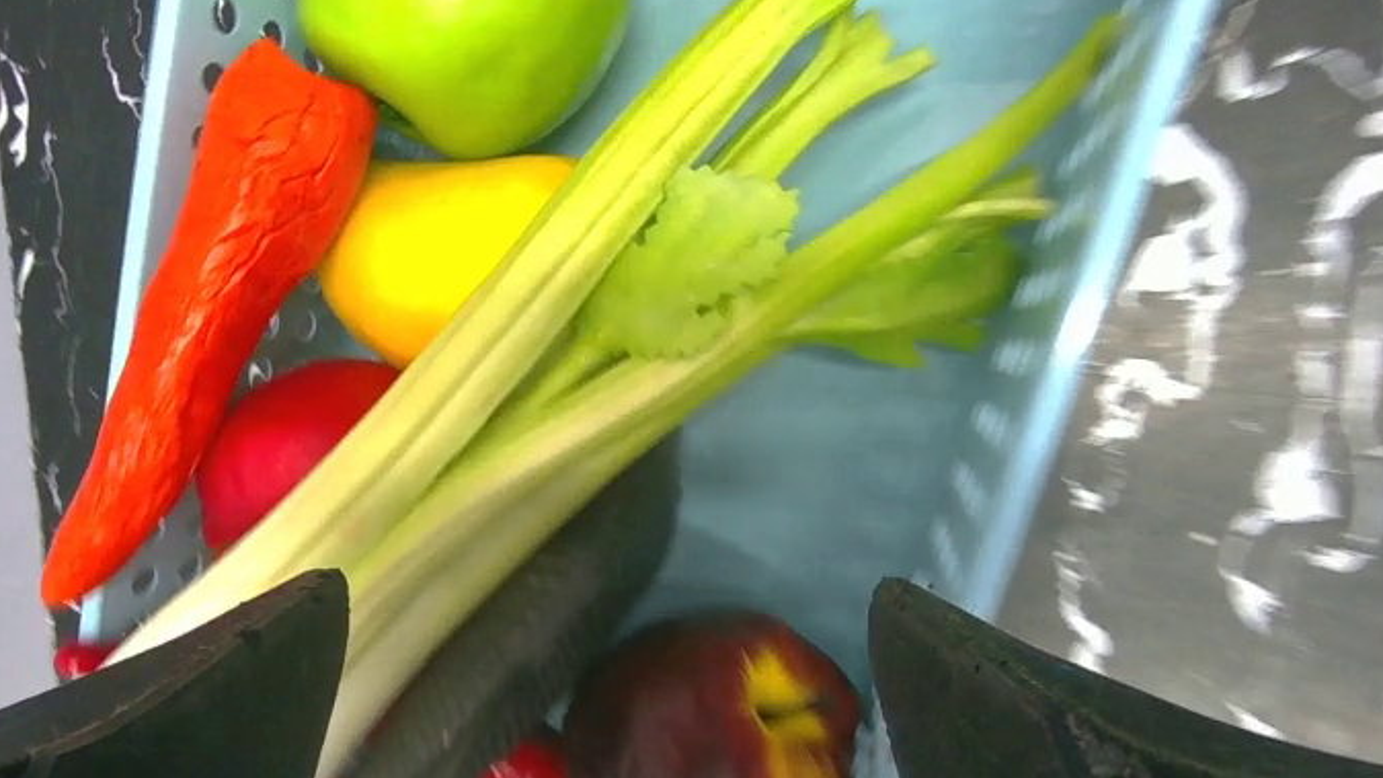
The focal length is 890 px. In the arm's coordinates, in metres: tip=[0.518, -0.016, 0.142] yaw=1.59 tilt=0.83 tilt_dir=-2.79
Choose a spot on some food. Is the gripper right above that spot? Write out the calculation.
Food: pixel (585, 298)
Going straight down, the gripper lands at: (740, 514)
Error right in the image: about -0.020 m
Error up in the image: about 0.053 m
Image right, in the arm's axes = (cos(yaw), sin(yaw)) = (cos(1.59), sin(1.59)) = (-0.019, 1.000)
Image up, in the arm's axes = (-sin(yaw), cos(yaw)) = (-1.000, -0.019)
Move = error right * image right + error up * image up = -0.020 * (-0.019, 1.000) + 0.053 * (-1.000, -0.019) = (-0.053, -0.021) m
Goal = tip + move = (0.518, -0.016) + (-0.053, -0.021) = (0.465, -0.037) m
Distance to move = sqrt((-0.053)^2 + (-0.021)^2) = 0.057 m
Lined up (within 0.02 m)? 0.057 >= 0.02, so no
